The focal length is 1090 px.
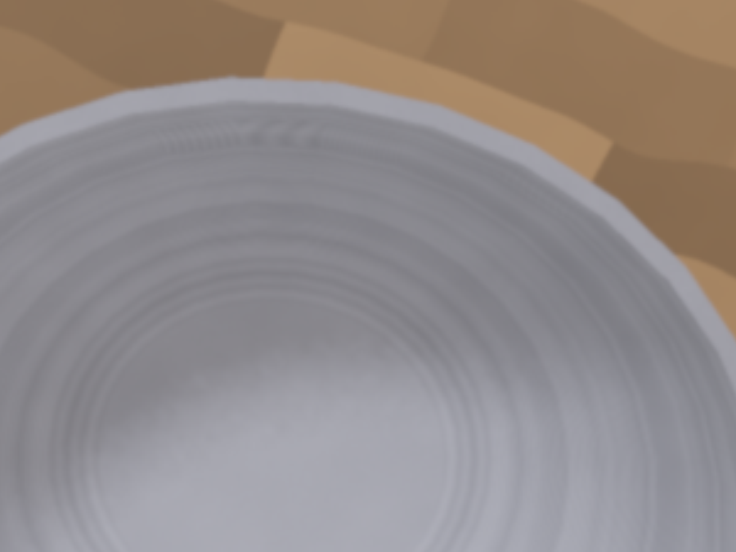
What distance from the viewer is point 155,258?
195 mm

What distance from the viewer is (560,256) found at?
17.5cm

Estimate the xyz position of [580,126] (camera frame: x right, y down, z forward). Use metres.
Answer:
(0.039, -0.027, 0.203)

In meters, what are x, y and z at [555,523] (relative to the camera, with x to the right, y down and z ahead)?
(0.036, 0.048, 0.210)

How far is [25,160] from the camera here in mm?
150

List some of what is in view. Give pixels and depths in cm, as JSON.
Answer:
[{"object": "bowl", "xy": [258, 464], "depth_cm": 21.4}]

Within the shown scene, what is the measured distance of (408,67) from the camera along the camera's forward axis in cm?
19.8

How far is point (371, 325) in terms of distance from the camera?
20.7 centimetres

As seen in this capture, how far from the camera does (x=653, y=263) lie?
0.510 ft

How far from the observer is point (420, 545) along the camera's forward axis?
0.22 metres

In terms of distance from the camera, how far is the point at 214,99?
0.14 metres

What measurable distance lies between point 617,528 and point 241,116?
0.10 m
